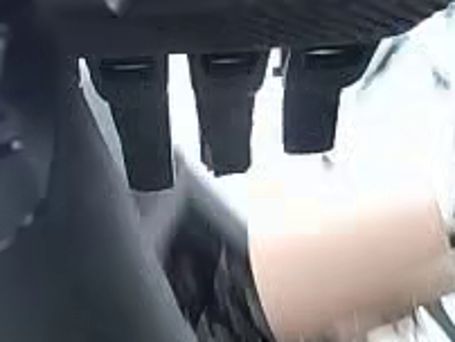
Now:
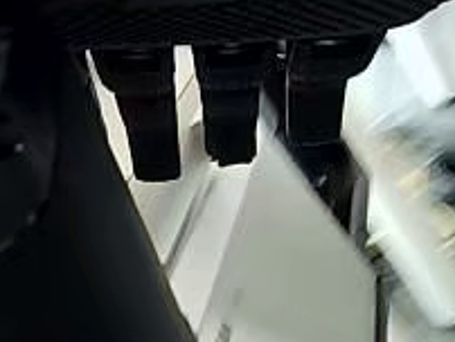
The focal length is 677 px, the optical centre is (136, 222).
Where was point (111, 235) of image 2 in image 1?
on the gripper
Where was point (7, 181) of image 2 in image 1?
on the gripper
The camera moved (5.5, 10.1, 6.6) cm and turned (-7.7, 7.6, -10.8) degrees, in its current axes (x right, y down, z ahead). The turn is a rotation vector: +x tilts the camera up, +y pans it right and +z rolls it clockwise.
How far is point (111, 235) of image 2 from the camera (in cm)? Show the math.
Same point in image 1: it moves with the camera, so can't triangulate
Estimated depth ≈ 6.6 cm
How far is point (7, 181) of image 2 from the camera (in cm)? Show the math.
Same point in image 1: it moves with the camera, so can't triangulate
Estimated depth ≈ 5.8 cm
